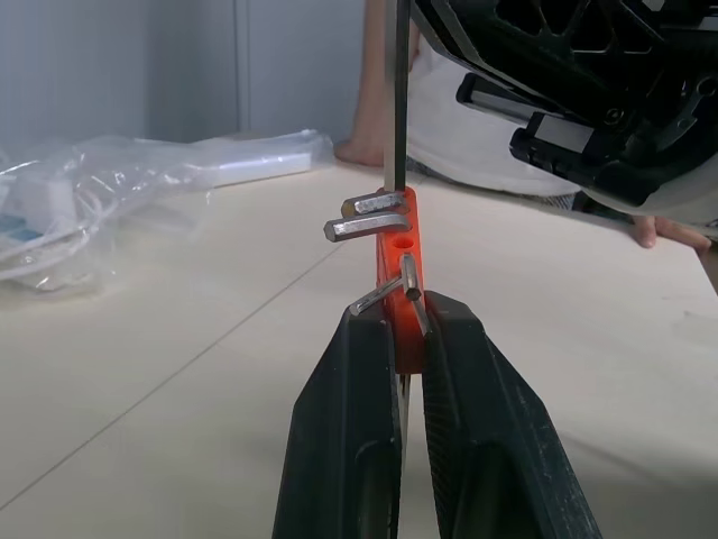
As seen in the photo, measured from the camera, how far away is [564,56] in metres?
0.096

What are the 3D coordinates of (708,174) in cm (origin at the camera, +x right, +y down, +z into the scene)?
(8.9, -2.5, 11.1)

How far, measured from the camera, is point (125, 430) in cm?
24.7

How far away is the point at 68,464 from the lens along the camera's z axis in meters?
0.227

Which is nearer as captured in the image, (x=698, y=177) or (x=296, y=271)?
(x=698, y=177)

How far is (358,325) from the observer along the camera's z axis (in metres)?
0.078

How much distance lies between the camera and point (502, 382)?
0.067 metres

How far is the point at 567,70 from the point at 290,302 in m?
0.298

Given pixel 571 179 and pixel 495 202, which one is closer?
pixel 571 179

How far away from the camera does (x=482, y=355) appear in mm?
70

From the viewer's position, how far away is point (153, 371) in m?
0.290

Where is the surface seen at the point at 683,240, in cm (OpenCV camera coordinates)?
(38.5, -3.5, 51.7)

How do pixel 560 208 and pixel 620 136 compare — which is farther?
pixel 560 208

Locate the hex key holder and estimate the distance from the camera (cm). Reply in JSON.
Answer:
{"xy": [401, 282], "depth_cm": 8.9}

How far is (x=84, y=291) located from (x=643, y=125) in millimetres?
398

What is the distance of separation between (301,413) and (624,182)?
0.101 meters

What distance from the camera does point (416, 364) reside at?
0.264ft

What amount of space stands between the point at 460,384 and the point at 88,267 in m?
0.416
